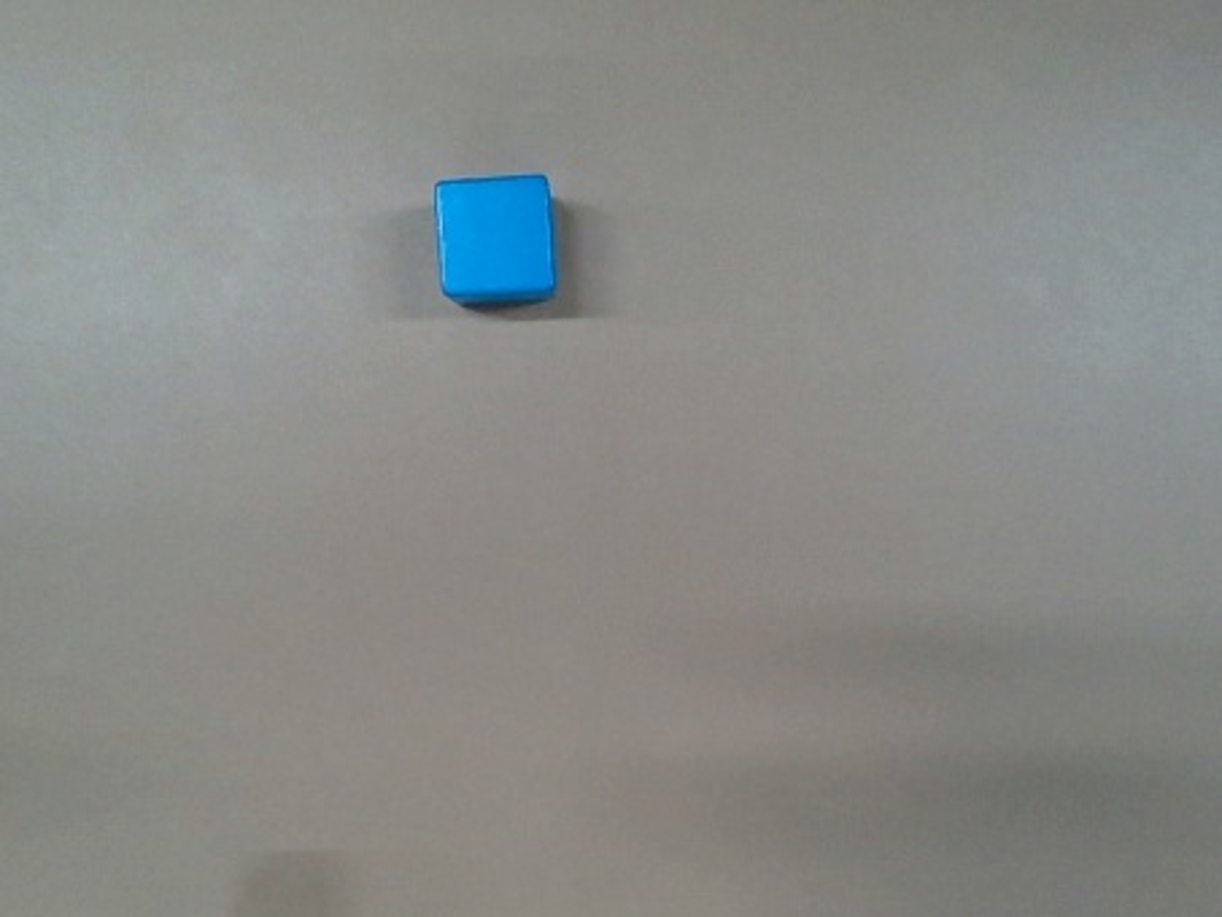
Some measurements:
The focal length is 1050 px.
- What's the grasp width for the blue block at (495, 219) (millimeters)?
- 49 mm
